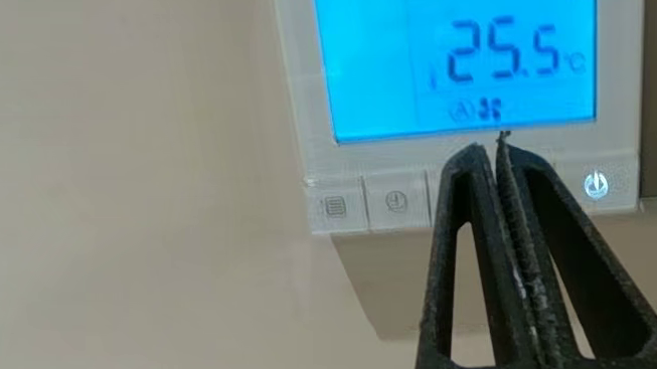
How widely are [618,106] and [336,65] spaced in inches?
2.58

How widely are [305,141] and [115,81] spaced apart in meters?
0.053

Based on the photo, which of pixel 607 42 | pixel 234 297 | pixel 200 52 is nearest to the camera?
pixel 607 42

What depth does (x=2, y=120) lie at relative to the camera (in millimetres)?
180

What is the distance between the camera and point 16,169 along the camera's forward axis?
0.605 ft

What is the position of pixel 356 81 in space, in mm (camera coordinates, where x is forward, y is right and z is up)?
(151, 7, 24)

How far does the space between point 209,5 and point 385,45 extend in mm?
46

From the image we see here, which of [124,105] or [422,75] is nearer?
[422,75]

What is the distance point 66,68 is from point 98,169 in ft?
0.088

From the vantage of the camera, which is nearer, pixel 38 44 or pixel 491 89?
pixel 491 89

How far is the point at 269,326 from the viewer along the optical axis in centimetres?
19.2

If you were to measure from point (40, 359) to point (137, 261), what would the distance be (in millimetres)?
48

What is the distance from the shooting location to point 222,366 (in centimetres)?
19.9

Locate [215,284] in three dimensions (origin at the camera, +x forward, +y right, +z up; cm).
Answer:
(18.9, -3.1, -2.9)

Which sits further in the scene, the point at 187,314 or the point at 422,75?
the point at 187,314

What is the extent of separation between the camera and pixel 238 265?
0.186m

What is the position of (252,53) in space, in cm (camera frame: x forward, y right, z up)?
(16.6, -1.8, 3.2)

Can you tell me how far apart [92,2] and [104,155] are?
1.53 inches

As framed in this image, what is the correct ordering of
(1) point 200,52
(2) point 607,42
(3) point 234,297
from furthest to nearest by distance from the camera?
(3) point 234,297
(1) point 200,52
(2) point 607,42

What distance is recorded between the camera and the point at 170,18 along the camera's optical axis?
0.165 metres

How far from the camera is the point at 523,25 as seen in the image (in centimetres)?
14.1

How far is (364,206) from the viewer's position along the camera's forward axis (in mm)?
160

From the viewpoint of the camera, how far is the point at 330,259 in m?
0.182
